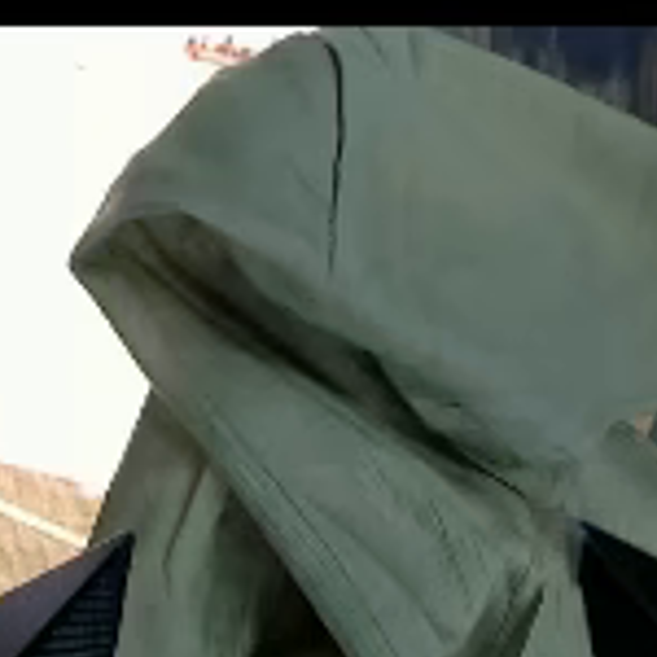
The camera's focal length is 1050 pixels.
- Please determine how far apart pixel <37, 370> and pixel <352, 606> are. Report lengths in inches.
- Approximately 4.4 in.
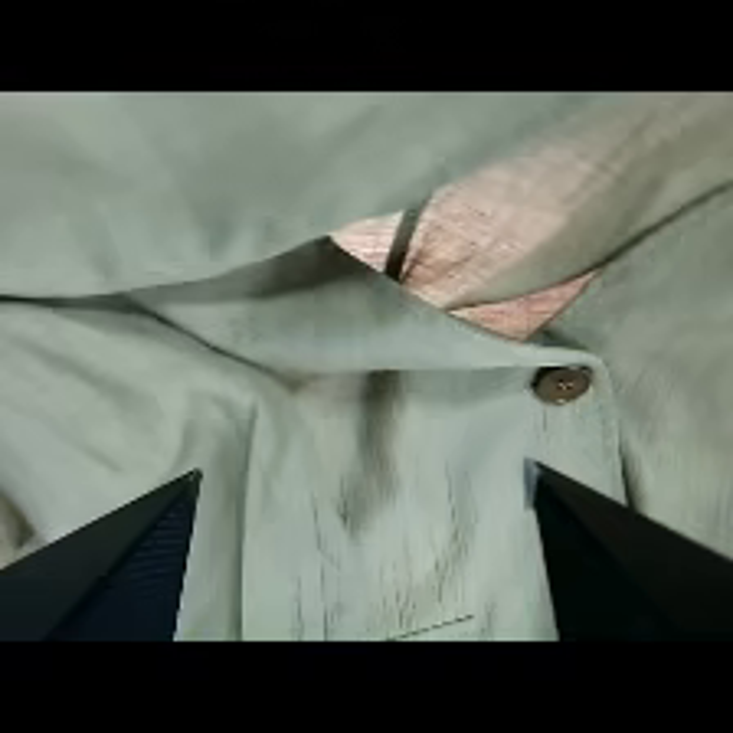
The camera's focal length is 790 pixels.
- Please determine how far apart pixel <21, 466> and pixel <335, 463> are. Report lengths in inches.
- Approximately 4.4 in.
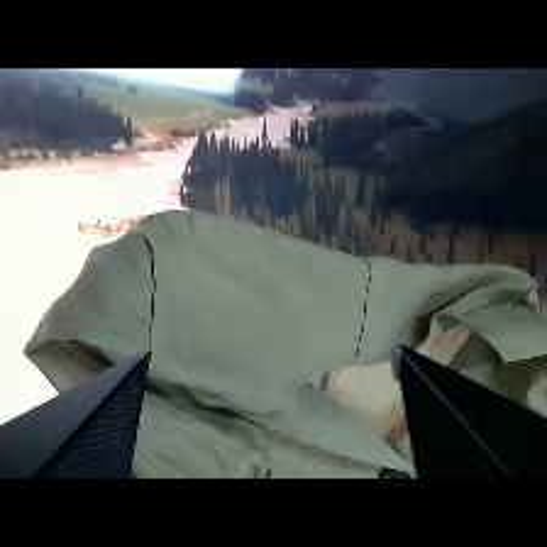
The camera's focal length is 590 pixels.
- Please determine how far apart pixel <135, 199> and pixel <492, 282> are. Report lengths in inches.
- Approximately 12.7 in.
